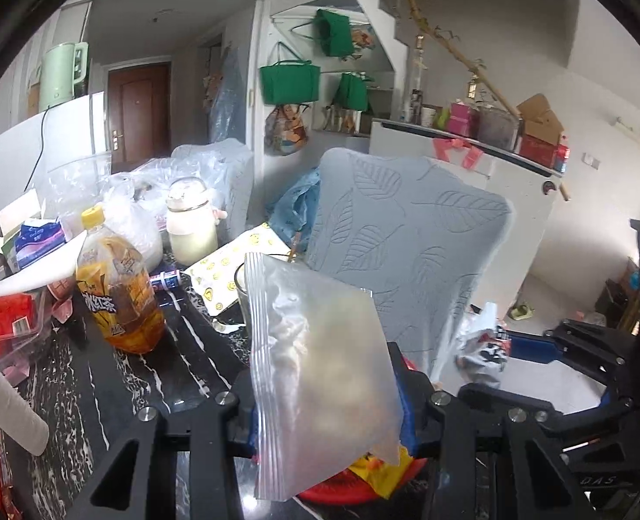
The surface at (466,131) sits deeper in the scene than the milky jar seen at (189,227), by 0.69 m.
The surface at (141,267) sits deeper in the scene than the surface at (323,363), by 0.18 m.
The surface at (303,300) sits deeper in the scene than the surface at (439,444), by 0.04 m.
